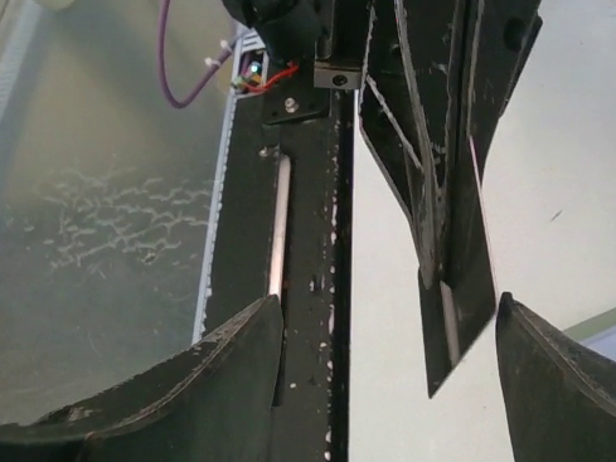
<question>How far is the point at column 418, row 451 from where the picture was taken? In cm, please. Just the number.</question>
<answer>36.6</answer>
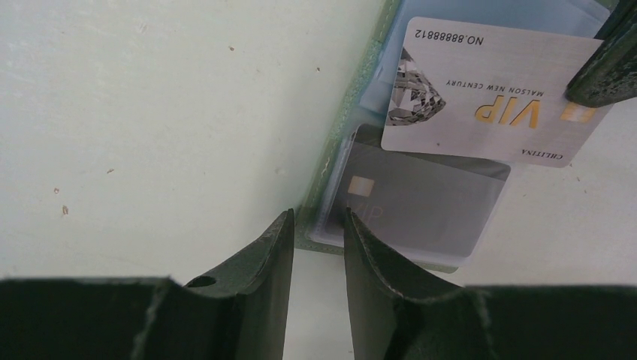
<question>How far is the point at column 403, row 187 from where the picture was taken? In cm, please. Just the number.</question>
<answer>15.2</answer>
